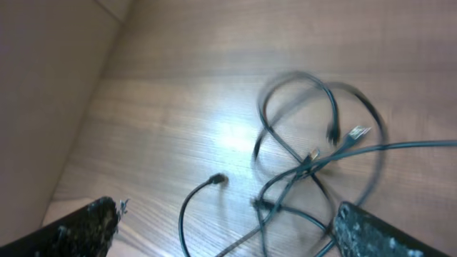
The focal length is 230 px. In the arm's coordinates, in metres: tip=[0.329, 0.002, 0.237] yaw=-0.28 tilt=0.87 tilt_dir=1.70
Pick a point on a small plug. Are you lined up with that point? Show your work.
Small plug: pixel (217, 178)
Spot straight below the gripper: (306, 207)
Error right in the picture ≈ -0.133 m
Error up in the picture ≈ 0.044 m
Picture right, in the arm's axes = (cos(yaw), sin(yaw)) = (cos(-0.28), sin(-0.28)) = (0.961, -0.276)
Picture up, in the arm's axes = (-sin(yaw), cos(yaw)) = (0.276, 0.961)
Move = error right × picture right + error up × picture up = -0.133 × (0.961, -0.276) + 0.044 × (0.276, 0.961) = (-0.116, 0.079) m
New position = tip + move = (0.329, 0.002) + (-0.116, 0.079) = (0.213, 0.081) m
Distance to move = √((-0.116)² + 0.079²) = 0.140 m
Lined up (within 0.02 m)? 0.140 ≥ 0.02, so no
